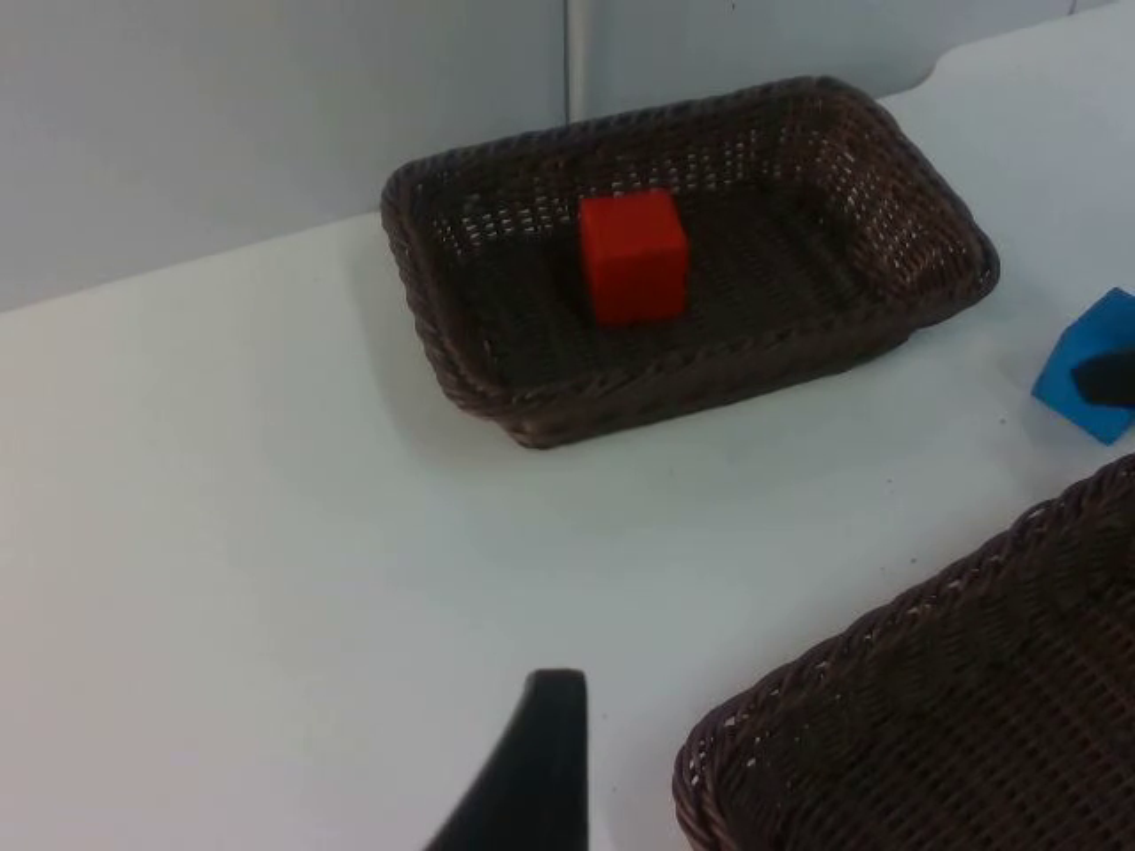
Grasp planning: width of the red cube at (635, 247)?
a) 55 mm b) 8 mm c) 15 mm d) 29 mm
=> a) 55 mm
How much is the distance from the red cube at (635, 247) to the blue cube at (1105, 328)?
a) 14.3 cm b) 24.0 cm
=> b) 24.0 cm
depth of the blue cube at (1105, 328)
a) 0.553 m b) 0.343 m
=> a) 0.553 m
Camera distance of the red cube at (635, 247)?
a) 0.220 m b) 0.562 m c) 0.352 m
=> b) 0.562 m
